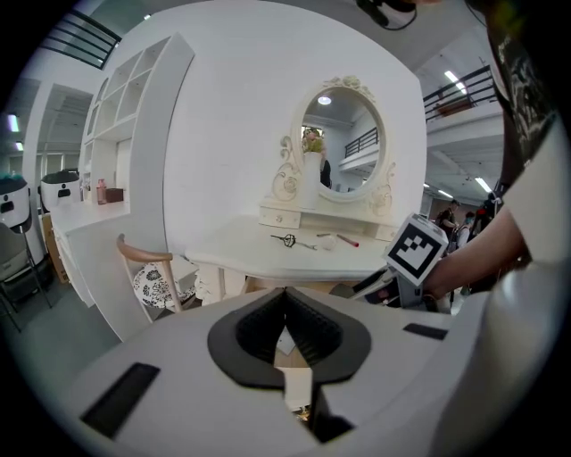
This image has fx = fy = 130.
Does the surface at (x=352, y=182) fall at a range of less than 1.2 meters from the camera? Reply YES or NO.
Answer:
YES
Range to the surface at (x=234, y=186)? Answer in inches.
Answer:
It's roughly 25.4 inches from the lens.
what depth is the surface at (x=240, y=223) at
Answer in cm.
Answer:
It's 52.9 centimeters away.
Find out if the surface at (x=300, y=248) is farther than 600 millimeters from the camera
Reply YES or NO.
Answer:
NO
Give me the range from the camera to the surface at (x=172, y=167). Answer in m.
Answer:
The depth is 0.631 meters.
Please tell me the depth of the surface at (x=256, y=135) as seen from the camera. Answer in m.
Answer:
The depth is 0.574 meters.
